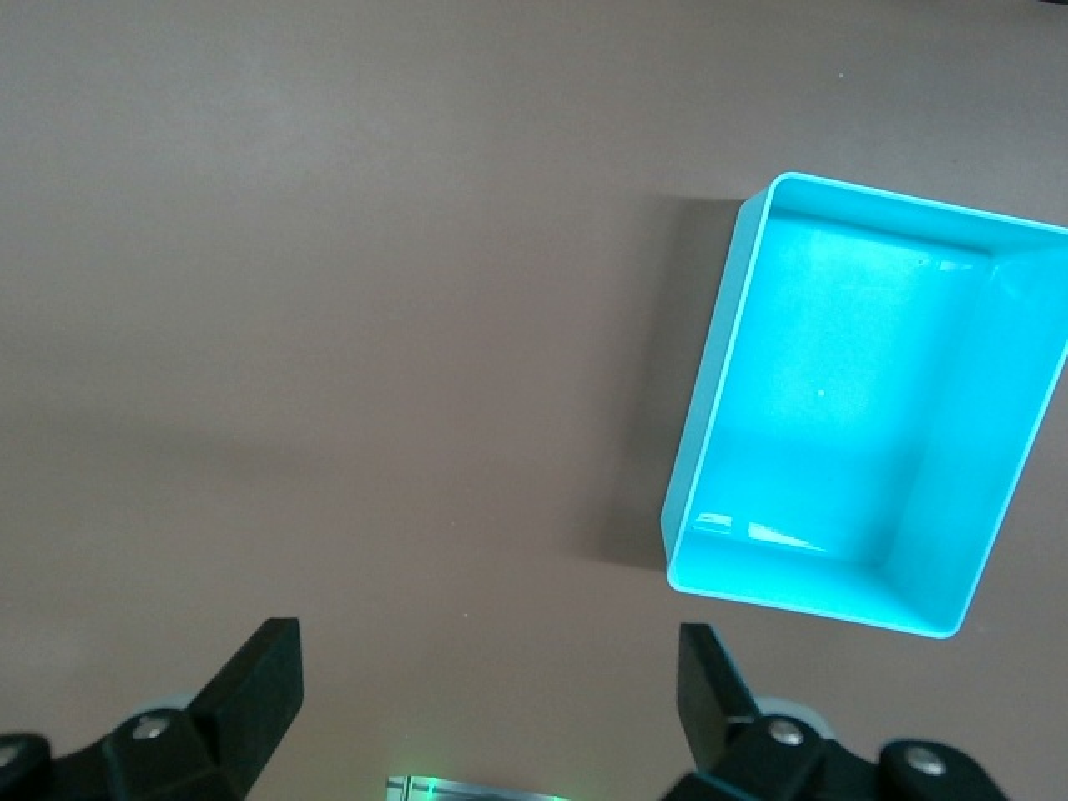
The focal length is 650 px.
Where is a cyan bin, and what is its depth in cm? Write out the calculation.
Pixel: (710, 392)
Opposite edges: (827, 616), (913, 197)
Apparent size = √((913 - 827)² + (616 - 197)²) = 428 px
Real size ≈ 31.8 cm
Depth = focal length × real size / apparent size = 650 × 31.8 / 428 = 48.3 cm
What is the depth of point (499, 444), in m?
0.59
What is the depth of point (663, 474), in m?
0.59
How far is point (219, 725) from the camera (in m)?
0.11
